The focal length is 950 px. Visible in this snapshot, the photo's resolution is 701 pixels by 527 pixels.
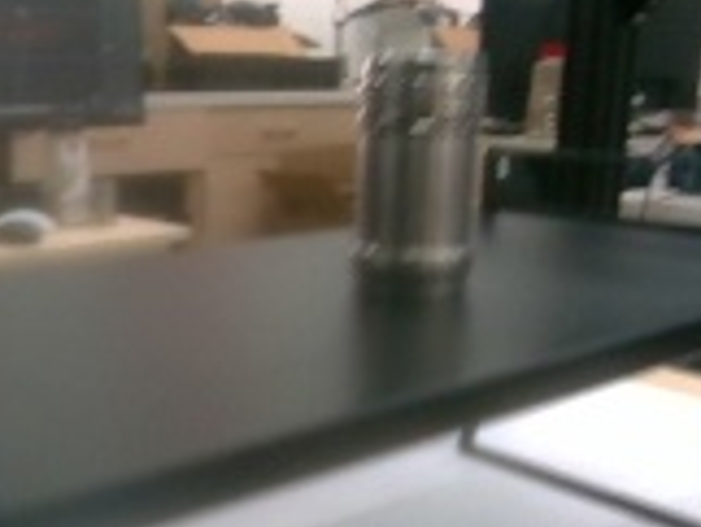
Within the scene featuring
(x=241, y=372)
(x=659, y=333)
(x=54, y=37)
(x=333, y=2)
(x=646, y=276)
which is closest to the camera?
(x=241, y=372)

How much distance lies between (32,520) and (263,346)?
114mm

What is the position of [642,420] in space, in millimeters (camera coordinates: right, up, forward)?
(187, -105, 669)

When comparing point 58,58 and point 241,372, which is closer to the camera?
point 241,372

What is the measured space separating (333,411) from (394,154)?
0.13 metres

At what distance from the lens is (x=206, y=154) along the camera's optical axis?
115.61 inches

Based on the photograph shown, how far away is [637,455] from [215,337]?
404mm

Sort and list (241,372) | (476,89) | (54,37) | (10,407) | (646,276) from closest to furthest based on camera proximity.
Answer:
(10,407) → (241,372) → (476,89) → (646,276) → (54,37)

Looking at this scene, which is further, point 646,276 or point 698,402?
point 698,402

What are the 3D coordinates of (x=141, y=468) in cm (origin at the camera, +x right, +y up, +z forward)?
(-3.9, -3.8, 17.2)

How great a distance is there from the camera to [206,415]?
0.20 m

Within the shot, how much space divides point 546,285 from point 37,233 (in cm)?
123.5

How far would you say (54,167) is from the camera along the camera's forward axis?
5.335 ft

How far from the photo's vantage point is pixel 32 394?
0.21 m

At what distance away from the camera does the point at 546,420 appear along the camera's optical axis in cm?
65.6

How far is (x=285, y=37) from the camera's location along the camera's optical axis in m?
3.33

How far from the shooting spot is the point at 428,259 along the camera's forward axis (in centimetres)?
33.0

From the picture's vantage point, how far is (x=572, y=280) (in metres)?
0.37

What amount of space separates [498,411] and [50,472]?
0.12m

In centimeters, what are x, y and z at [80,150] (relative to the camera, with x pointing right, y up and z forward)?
(-47.4, 20.1, 163.2)

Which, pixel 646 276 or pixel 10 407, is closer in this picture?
pixel 10 407

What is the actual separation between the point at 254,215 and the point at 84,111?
4.159 ft

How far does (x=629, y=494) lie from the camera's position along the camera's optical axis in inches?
21.41
